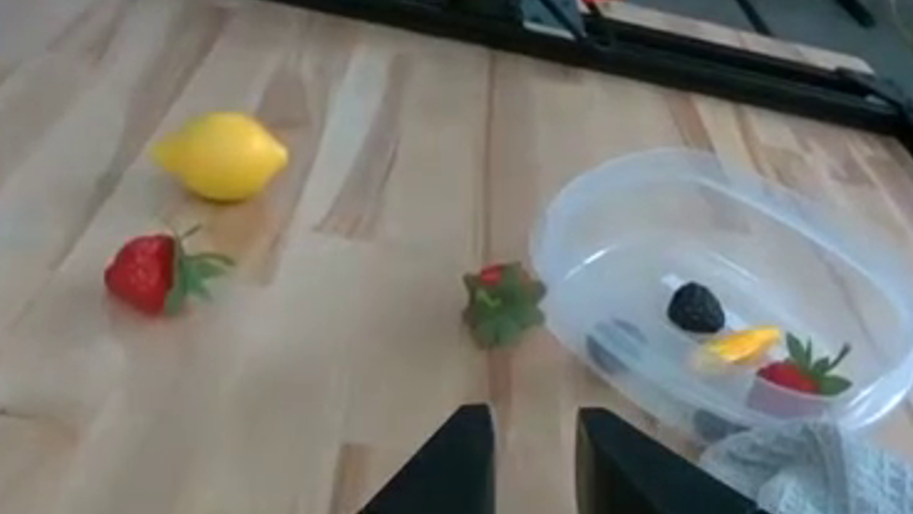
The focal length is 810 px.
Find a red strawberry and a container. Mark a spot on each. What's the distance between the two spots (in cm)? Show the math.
Red strawberry: pixel (152, 276), depth ≈ 31.8 cm
Container: pixel (666, 219), depth ≈ 44.5 cm
Gap in the image plane ≈ 23.3 cm
Depth gap = 44.5 - 31.8 = 12.7 cm
Total distance = √(gap in the image plane² + depth gap²) = √(23.3² + 12.7²) = 26.5 cm
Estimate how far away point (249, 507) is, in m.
0.27
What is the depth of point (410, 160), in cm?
46.7
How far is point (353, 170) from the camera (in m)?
0.45
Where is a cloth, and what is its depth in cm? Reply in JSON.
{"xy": [819, 477], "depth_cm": 26.4}
